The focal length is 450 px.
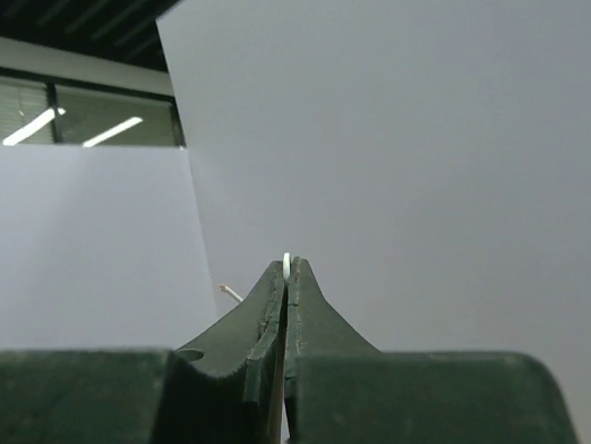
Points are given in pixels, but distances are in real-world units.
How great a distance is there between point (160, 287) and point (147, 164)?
0.227m

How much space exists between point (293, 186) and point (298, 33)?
242 mm

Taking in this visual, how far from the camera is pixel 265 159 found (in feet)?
2.526

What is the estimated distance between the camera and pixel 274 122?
74.9cm

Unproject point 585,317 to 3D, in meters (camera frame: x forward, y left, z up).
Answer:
(0.509, -0.337, -0.111)

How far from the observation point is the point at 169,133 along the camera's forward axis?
389.1 centimetres

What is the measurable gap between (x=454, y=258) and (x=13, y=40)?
3533 mm

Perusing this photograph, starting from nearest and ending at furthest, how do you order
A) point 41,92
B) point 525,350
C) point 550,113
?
1. point 550,113
2. point 525,350
3. point 41,92

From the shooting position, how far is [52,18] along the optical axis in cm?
298.4

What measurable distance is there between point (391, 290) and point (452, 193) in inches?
6.71

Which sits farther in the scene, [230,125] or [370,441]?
[230,125]

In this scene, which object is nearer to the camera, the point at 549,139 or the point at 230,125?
the point at 549,139

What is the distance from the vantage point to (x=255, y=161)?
0.786 meters

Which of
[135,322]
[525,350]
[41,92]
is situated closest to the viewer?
[525,350]

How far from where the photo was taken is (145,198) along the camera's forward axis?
82.1 cm

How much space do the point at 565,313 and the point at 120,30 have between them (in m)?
3.498

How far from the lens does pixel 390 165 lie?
2.068 feet

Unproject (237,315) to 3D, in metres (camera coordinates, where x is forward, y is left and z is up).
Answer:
(0.097, 0.013, -0.020)

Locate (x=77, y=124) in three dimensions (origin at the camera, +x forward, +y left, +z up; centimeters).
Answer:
(332.8, 162.1, 72.9)

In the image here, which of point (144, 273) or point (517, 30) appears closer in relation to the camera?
point (517, 30)

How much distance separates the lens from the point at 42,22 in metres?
3.006

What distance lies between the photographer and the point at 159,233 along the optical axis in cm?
83.0

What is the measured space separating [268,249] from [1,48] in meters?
3.194
